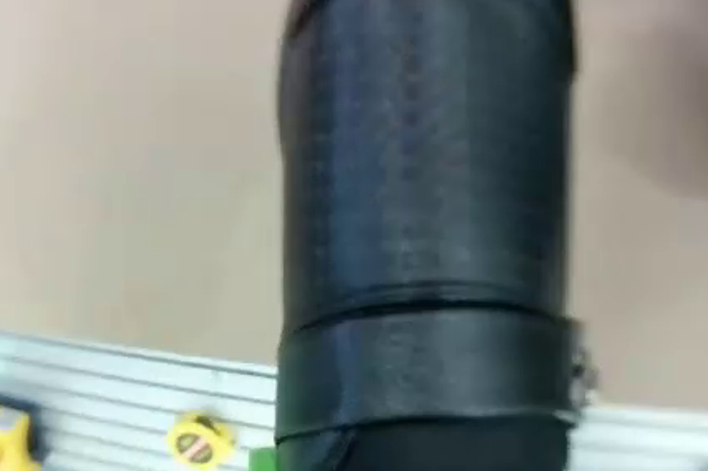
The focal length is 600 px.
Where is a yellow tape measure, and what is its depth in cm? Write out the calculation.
Position in the image: (201, 440)
Edge pixels: (179, 419), (221, 461)
Span in the image = √((221 − 179)² + (461 − 419)²) = 59 px
Real span ≈ 5.8 cm
Depth = focal length × real span ÷ span in the image = 600 × 5.8 ÷ 59 = 59.0 cm
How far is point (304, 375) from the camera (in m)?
0.109
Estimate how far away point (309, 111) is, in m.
0.115
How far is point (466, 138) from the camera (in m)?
0.103
